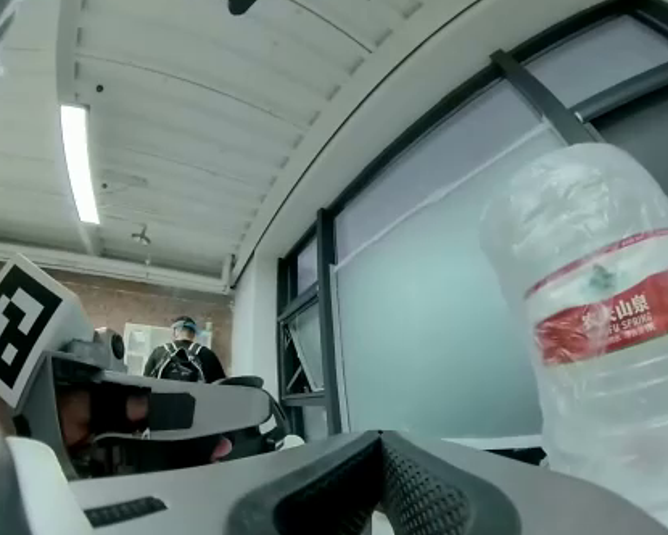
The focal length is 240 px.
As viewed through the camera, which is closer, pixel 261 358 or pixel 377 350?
pixel 377 350

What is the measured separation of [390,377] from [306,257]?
5.455 ft

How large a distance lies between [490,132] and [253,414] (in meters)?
1.437

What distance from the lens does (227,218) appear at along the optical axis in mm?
2650

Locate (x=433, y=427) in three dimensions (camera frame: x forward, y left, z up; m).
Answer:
(0.876, -0.431, -0.717)

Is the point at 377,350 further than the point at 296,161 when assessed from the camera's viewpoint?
No

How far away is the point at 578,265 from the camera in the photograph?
0.559 feet

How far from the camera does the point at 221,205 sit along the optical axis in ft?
8.088

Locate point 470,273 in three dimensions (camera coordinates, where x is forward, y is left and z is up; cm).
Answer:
(94.3, -58.2, -0.8)

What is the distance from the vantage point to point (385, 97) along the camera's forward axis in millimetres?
1344

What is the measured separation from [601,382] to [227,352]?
3448 mm

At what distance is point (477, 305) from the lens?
0.879 metres

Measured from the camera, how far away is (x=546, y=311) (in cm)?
20.2

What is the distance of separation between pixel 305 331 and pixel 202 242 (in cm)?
175.4

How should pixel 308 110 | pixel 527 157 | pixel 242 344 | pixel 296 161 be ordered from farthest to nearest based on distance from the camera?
pixel 242 344, pixel 296 161, pixel 308 110, pixel 527 157

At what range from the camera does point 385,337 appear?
1.284m

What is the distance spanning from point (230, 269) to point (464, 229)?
2997mm

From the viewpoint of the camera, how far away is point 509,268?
27.0 cm

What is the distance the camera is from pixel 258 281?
2.620 meters

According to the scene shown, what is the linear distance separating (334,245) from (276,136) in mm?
981

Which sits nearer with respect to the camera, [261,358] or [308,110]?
[308,110]

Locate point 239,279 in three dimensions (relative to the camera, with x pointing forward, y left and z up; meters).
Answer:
(3.297, 1.280, -0.138)

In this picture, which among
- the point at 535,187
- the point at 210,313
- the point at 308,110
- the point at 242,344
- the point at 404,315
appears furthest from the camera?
the point at 210,313
